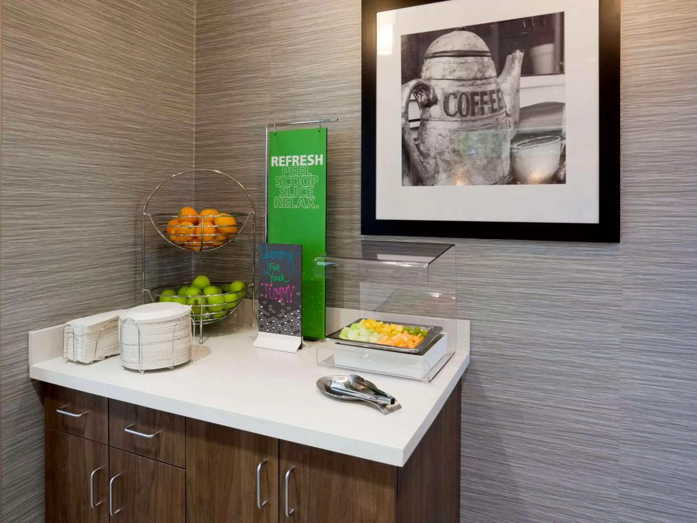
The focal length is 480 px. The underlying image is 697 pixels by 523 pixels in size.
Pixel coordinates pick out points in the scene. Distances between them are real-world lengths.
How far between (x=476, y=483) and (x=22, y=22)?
1967 mm

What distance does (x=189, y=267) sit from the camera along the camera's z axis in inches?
81.0

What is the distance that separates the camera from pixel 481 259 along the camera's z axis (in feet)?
5.13

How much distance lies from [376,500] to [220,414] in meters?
0.40

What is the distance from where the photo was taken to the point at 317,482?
3.62ft

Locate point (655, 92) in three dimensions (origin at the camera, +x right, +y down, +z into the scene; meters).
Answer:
(0.84, -0.46, 1.35)

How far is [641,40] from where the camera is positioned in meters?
1.36

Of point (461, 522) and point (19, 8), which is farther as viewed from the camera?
point (461, 522)

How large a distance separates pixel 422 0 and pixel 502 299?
1006 mm

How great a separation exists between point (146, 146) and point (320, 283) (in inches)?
32.9

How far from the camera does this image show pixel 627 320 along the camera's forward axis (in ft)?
4.58

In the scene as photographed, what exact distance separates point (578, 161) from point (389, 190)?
58 centimetres

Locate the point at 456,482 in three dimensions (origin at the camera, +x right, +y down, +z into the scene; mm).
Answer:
(343, 704, 1555)

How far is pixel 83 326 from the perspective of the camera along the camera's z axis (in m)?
1.41

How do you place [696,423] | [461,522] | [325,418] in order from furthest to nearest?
[461,522], [696,423], [325,418]

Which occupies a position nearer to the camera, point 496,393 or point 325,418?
point 325,418

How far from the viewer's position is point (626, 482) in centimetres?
141

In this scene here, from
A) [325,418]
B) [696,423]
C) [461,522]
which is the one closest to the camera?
[325,418]

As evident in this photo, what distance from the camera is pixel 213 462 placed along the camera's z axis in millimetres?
1214

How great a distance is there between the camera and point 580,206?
1.42 meters

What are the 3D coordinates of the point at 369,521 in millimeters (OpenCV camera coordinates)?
(45, 561, 1045)

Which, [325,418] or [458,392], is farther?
[458,392]

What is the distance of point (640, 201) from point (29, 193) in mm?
1749
